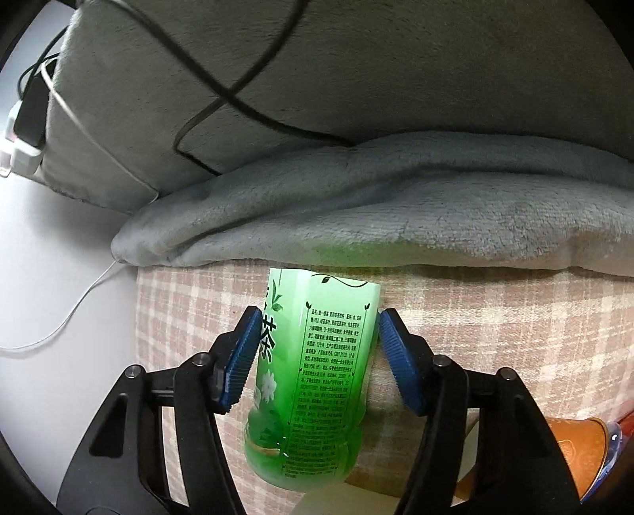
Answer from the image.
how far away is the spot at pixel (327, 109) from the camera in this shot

0.08m

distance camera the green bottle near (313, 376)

0.09m

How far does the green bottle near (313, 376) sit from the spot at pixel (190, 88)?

0.12m

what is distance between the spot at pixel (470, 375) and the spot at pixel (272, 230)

0.12m

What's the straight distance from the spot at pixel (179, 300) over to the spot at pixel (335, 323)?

0.19m

